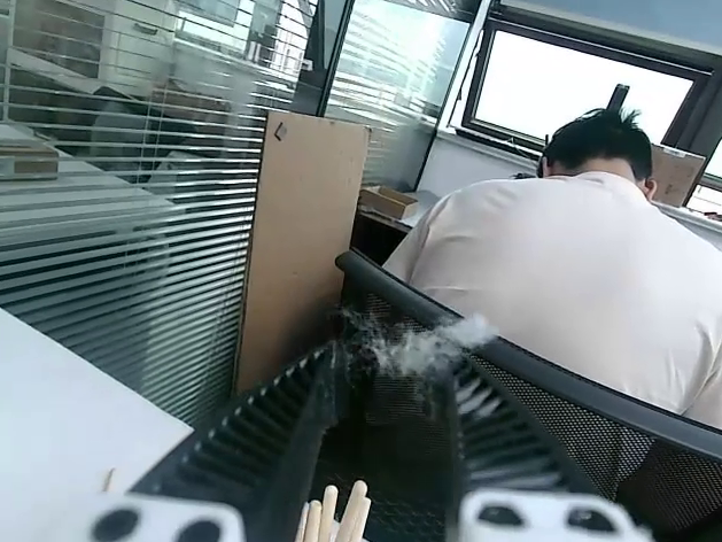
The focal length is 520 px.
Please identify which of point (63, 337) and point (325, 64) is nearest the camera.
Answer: Point (63, 337).
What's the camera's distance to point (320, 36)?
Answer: 124.4 cm.
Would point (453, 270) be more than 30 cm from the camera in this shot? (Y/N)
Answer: Y.
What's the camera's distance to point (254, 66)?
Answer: 110.0 cm.
